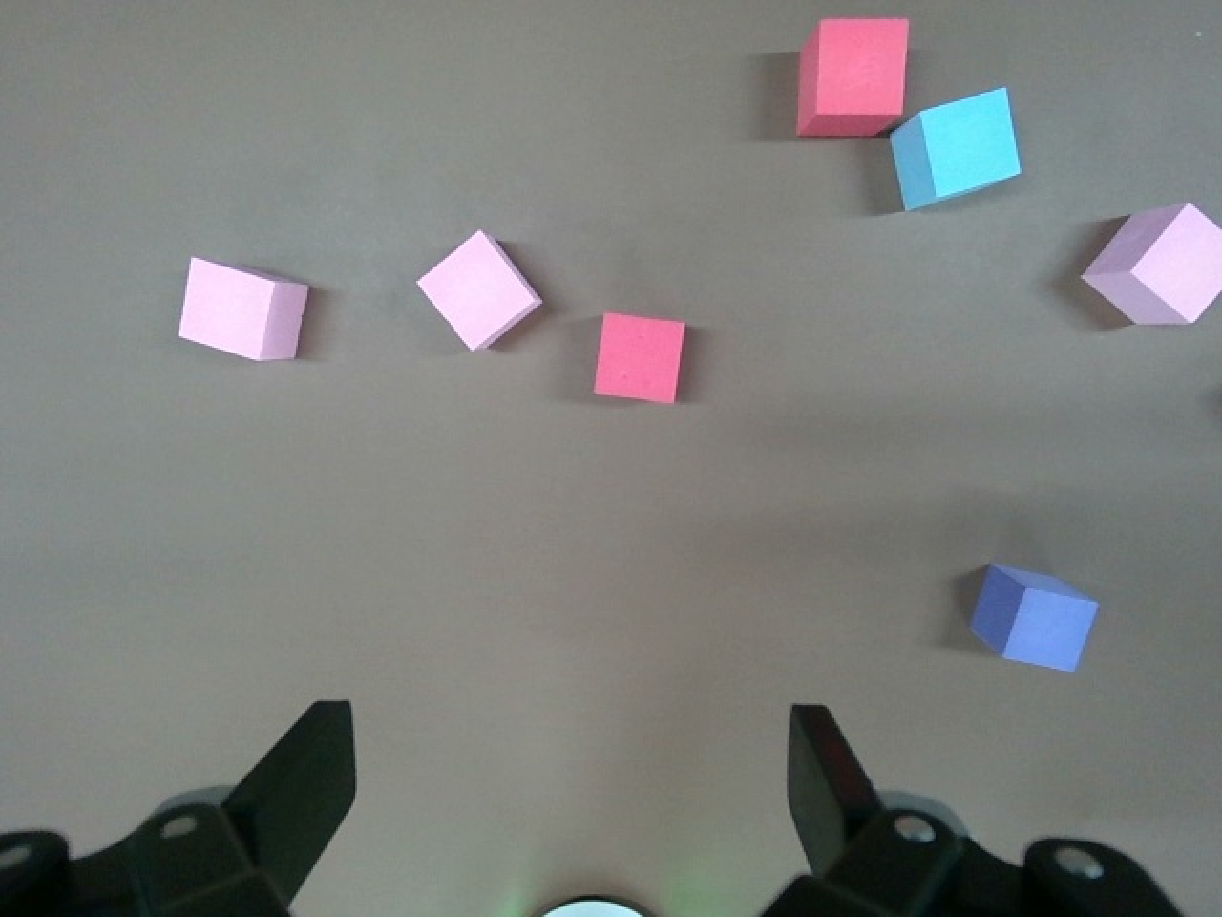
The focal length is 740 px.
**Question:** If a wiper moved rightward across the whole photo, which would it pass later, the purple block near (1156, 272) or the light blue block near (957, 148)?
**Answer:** The purple block

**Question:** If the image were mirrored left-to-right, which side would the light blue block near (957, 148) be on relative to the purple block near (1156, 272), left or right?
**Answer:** Right

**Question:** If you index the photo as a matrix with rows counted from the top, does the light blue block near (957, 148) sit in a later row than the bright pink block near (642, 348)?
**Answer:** No

